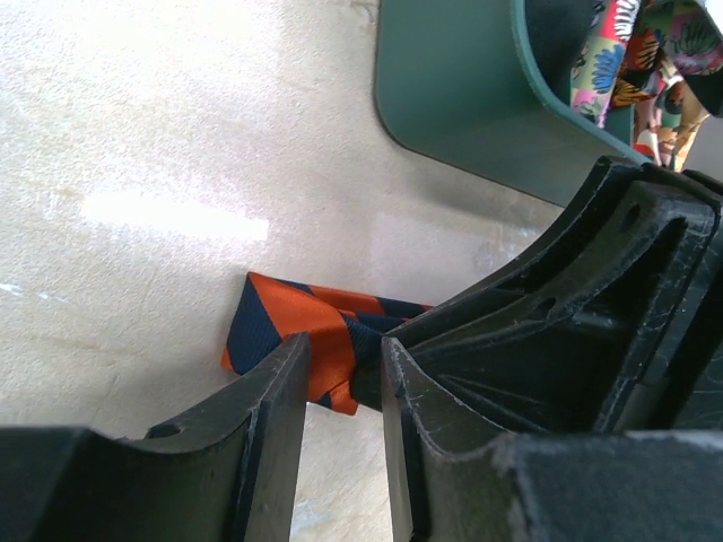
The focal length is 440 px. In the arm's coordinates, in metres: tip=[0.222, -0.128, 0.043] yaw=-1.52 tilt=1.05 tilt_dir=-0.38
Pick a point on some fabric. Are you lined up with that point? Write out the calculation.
Fabric: at (345, 322)
Going straight down, the gripper lands at: (330, 345)
Error right in the picture ≈ 0.004 m
Error up in the picture ≈ 0.008 m
Picture right, in the arm's axes = (cos(yaw), sin(yaw)) = (cos(-1.52), sin(-1.52)) = (0.051, -0.999)
Picture up, in the arm's axes = (-sin(yaw), cos(yaw)) = (0.999, 0.051)
Move = error right × picture right + error up × picture up = 0.004 × (0.051, -0.999) + 0.008 × (0.999, 0.051) = (0.008, -0.004) m
Target = tip + move = (0.222, -0.128) + (0.008, -0.004) = (0.230, -0.132) m
Distance to move = √(0.008² + (-0.004)²) = 0.009 m
Lined up (within 0.02 m)? 0.009 < 0.02, so yes
